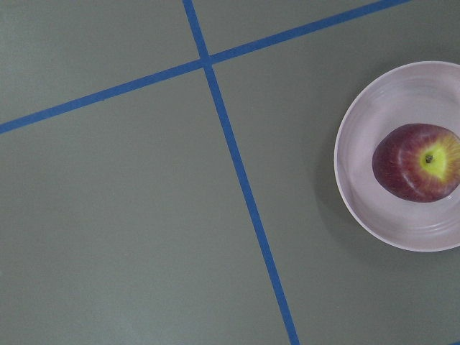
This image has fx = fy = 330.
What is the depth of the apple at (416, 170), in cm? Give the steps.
Actual span ≈ 7.3 cm
Opposite edges: (416, 123), (416, 201)
Span in the image = 201 - 123 = 78 px
Distance = focal length · actual span / span in the image = 330 · 7.3 / 78 = 30.9 cm
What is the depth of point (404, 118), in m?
0.363
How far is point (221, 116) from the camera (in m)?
0.376
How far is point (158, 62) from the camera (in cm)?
37.3
